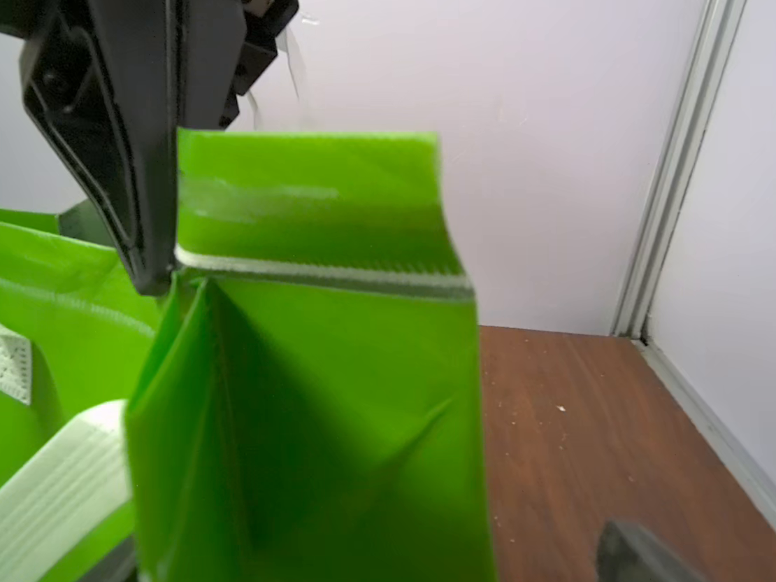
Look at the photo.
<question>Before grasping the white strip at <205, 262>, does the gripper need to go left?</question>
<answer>Yes.</answer>
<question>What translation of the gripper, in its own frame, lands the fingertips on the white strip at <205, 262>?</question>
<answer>Left: 1.2 inches / up: 2.1 inches / forward: 0.6 inches.</answer>
